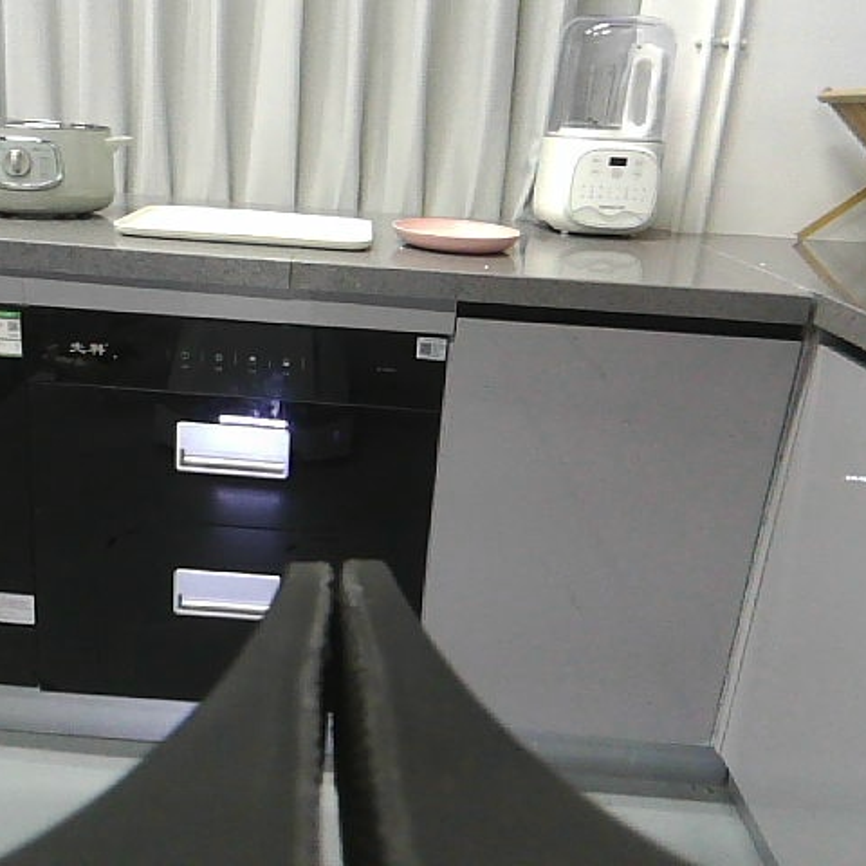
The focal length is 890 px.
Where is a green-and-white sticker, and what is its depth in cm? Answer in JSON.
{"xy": [4, 323], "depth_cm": 124.0}
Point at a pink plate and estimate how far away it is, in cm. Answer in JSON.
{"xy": [417, 226], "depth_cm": 144.4}
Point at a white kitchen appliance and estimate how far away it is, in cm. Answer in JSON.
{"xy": [598, 179], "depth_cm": 154.2}
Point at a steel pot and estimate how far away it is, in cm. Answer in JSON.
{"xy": [11, 166], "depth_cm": 131.3}
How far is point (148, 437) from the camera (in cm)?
128.5
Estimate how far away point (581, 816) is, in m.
0.065
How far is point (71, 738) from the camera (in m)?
1.465
